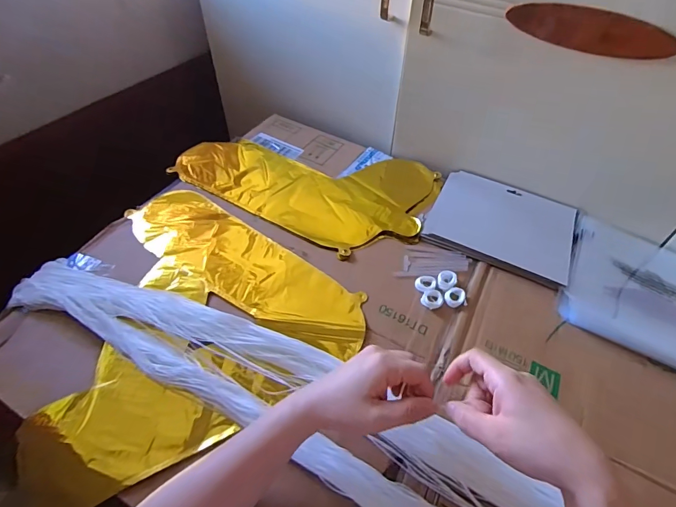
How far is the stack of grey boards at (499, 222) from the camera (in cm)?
60.7
